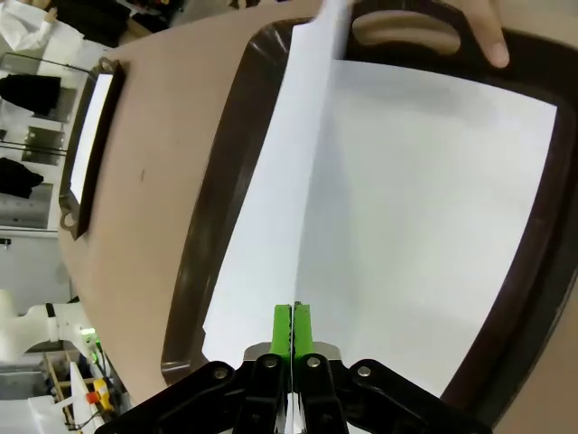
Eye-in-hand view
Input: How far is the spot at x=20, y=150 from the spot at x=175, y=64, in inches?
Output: Around 164 inches.
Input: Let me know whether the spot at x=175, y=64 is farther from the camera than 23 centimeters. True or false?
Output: True.
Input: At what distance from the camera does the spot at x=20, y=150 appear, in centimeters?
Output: Around 298 centimeters.
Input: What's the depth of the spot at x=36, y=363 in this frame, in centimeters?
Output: Around 262 centimeters.
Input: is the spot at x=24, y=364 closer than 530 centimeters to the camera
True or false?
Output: True.
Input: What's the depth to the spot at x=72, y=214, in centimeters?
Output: Around 69 centimeters.
